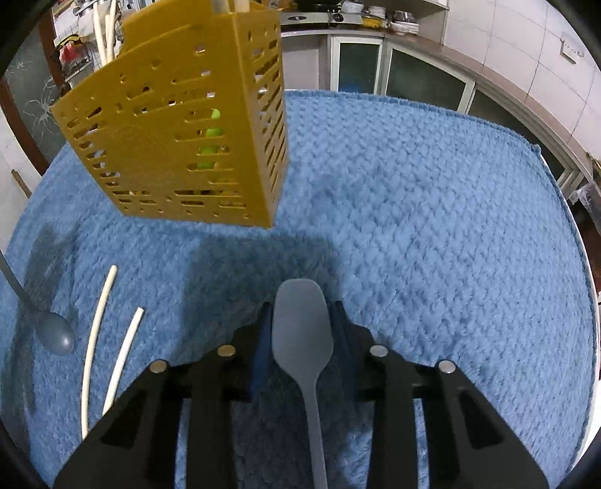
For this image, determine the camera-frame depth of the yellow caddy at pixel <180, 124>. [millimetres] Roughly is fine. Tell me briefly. Roughly 89mm from the viewpoint.
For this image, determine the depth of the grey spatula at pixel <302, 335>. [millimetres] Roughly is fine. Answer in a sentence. I'd estimate 112mm.
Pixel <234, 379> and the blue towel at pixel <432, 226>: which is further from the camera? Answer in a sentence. I'd go with the blue towel at pixel <432, 226>.
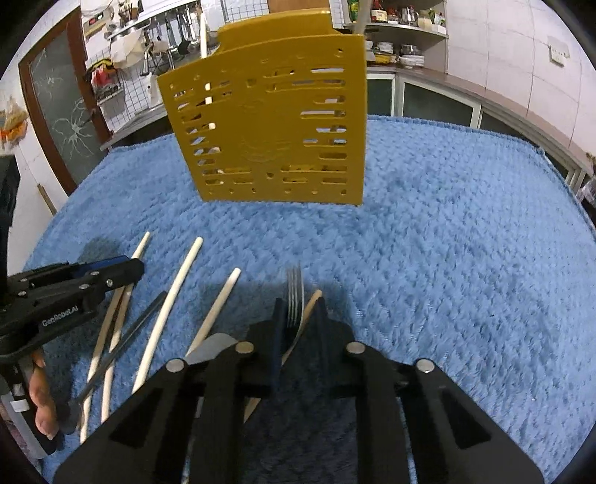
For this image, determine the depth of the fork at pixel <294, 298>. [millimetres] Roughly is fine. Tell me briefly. Roughly 123mm from the viewpoint.
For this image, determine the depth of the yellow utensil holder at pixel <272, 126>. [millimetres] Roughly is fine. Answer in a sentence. I'd estimate 143mm.
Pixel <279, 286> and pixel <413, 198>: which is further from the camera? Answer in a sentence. I'd go with pixel <413, 198>.
